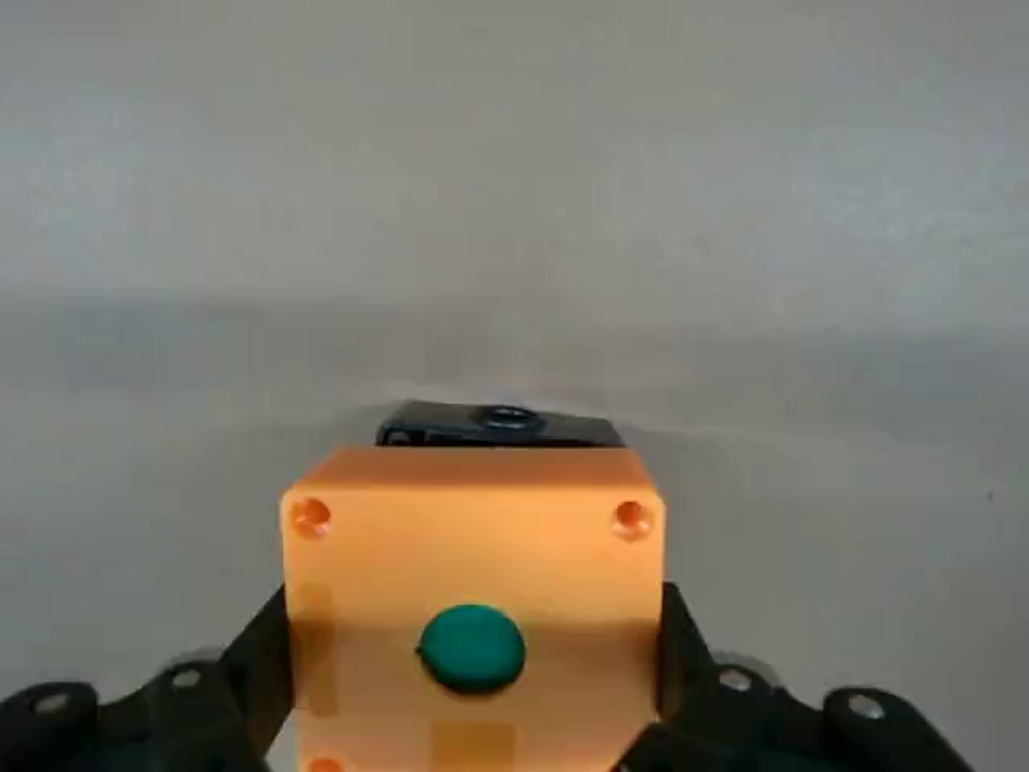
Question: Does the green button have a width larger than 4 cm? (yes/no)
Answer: no

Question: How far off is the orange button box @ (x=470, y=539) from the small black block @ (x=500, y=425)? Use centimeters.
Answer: 6.5 cm

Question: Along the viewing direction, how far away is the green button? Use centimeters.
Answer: 12.4 cm

